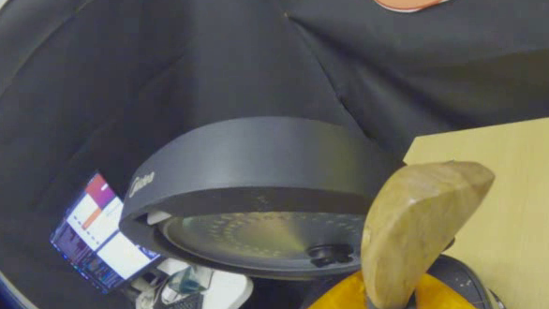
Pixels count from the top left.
How much extra distance from the camera does pixel (363, 96) have compared with pixel (457, 137) (mm)? A rough figure will do. Just the number.
267

how far away is pixel (210, 176) from the camera in this shot
(in mm) A rough figure will do. Just the number.
120

In terms of distance from the camera, does pixel (251, 165) exceed pixel (187, 51)? Answer yes or no.
No.

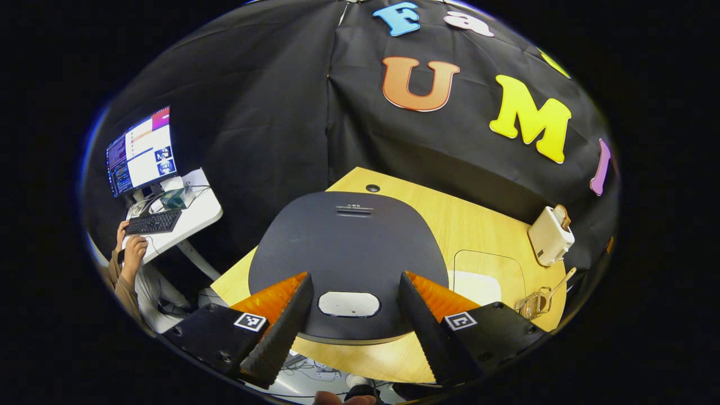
How much extra distance from the camera does pixel (459, 194) have compared with pixel (399, 264) (mm)? A rough figure will do. Just the number.
444

how far away is pixel (260, 196) from the camera in this shot
(in mm) A rough figure will do. Just the number.
832

In terms of distance from the camera, does pixel (429, 176) exceed pixel (287, 324)? Answer yes or no.
Yes.

